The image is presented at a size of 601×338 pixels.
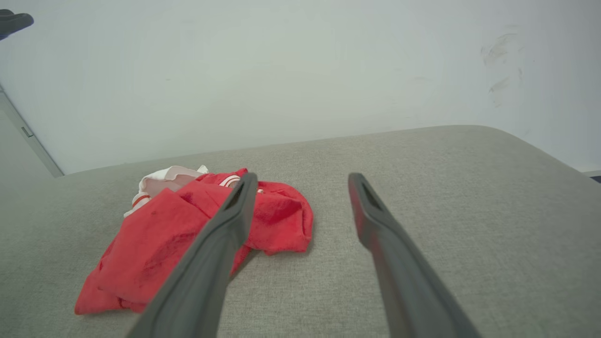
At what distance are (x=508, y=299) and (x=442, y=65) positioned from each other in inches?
21.49

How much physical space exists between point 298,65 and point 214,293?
58.5 centimetres

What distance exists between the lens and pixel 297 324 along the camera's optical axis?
18.2 cm

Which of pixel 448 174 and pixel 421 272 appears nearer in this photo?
pixel 421 272

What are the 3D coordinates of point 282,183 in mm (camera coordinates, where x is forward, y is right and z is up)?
(325, -24, -24)

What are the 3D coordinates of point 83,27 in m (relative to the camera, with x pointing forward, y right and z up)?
(0.557, -0.556, 0.359)

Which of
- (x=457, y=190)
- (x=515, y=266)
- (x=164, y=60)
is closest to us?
(x=515, y=266)

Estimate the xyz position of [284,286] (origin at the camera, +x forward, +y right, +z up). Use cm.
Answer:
(20.7, -1.4, -10.9)

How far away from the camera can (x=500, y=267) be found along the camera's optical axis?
19.3 cm

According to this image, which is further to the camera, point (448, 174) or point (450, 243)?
point (448, 174)

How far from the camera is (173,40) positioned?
0.56 meters

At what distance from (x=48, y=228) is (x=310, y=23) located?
0.63 metres

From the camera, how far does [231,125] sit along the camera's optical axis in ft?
2.17

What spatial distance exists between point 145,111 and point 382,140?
2.153 ft

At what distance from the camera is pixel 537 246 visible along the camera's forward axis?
203 millimetres

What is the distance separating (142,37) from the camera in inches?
22.13

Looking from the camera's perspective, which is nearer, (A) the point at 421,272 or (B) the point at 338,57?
(A) the point at 421,272

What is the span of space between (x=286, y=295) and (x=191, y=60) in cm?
60.6

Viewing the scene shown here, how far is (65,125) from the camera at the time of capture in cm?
70.2

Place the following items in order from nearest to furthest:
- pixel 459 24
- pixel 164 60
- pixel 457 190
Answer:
pixel 457 190
pixel 459 24
pixel 164 60

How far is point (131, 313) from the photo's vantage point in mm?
206

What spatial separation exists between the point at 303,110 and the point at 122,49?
0.50 m

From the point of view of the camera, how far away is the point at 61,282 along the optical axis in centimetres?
24.4
